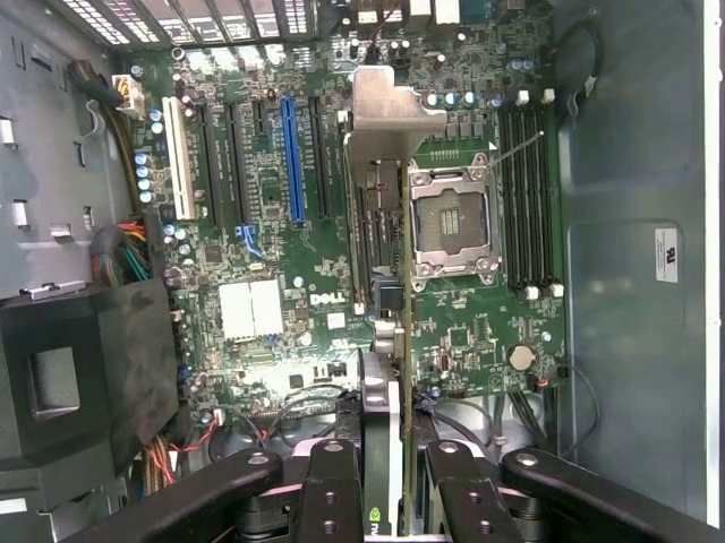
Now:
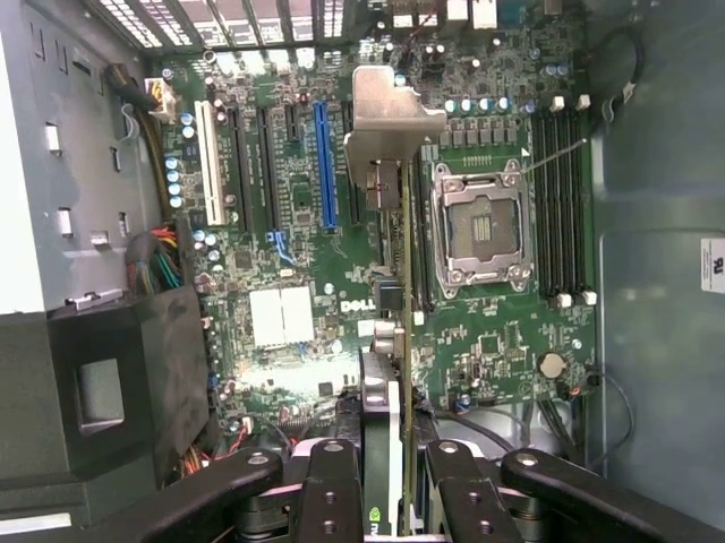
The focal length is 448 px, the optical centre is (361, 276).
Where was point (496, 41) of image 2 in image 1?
[461, 36]
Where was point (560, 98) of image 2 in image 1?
[524, 92]
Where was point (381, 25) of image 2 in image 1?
[346, 21]
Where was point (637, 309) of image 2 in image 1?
[603, 301]
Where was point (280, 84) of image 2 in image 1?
[248, 80]
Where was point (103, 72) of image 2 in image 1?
[66, 69]
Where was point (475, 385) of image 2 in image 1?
[444, 377]
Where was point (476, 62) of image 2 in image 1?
[441, 57]
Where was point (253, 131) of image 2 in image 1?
[221, 127]
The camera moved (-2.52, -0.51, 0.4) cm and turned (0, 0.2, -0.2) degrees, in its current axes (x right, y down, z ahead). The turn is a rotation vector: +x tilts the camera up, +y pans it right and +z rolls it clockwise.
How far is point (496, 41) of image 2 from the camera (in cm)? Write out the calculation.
Same point in image 1: (461, 36)
Lens distortion: small
Corrected for the turn = (461, 36) rotated by (0, -0.2, 0.2) degrees = (460, 37)
Parallax in x = 460 - 496 = -36 px
Pixels from centre = 460 - 361 = 99 px
Depth = (focal length * move right - pixels from centre * move ahead) / parallax = (448 * (-2.52) - 99 * 0.4) / (-36) = (-1128.96 - 39.6) / (-36) = -1168.56 / (-36) = 32.5 cm
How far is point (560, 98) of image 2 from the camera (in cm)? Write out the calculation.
Same point in image 1: (524, 92)
Lens distortion: small
Corrected for the turn = (524, 92) rotated by (0, -0.2, 0.2) degrees = (523, 93)
Parallax in x = 523 - 560 = -37 px
Pixels from centre = 523 - 361 = 162 px
Depth = (focal length * move right - pixels from centre * move ahead) / parallax = (448 * (-2.52) - 162 * 0.4) / (-37) = (-1128.96 - 64.8) / (-37) = -1193.76 / (-37) = 32.3 cm
